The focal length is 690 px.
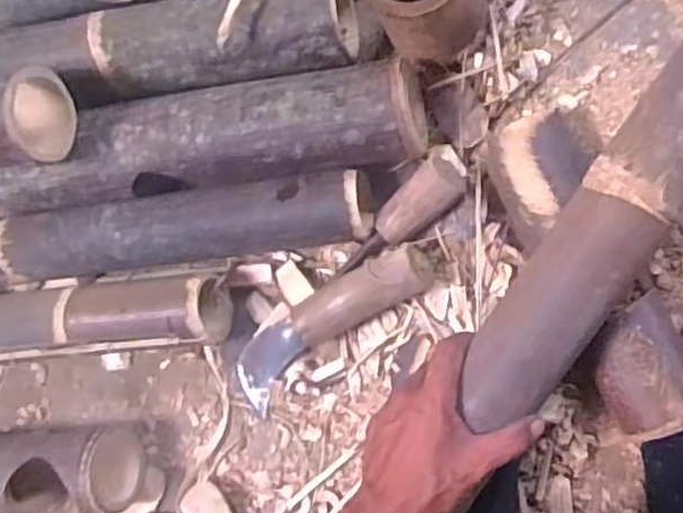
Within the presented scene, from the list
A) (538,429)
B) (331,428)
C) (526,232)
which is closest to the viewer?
(538,429)

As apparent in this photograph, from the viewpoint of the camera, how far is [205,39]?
2.057 feet

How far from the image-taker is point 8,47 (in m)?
0.67

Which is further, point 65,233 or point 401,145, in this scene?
point 65,233

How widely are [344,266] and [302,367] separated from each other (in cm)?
10.1

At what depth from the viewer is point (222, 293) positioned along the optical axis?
26.93 inches

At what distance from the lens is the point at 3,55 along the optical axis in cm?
66.0

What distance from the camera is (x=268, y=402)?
66.5cm

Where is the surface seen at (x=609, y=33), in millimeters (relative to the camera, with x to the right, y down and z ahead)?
(238, -197, 581)

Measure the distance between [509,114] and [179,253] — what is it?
31.6 centimetres

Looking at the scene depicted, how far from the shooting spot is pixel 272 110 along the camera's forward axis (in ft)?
1.96

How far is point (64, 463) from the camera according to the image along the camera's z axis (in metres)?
0.66

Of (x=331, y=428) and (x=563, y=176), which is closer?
(x=563, y=176)

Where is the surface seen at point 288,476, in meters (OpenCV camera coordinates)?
(-0.043, 0.204, 0.664)

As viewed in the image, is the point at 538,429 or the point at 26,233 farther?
the point at 26,233

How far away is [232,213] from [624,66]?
366 millimetres

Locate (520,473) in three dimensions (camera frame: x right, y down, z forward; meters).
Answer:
(0.156, 0.188, 0.578)

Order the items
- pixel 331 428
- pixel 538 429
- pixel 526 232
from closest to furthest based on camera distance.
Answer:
pixel 538 429
pixel 526 232
pixel 331 428

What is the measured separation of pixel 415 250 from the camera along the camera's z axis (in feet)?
1.99

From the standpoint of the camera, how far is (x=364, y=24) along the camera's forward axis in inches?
25.92

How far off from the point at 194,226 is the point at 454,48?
0.894 feet

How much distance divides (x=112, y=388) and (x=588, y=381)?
1.494 feet

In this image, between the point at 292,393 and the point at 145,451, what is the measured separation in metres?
0.15
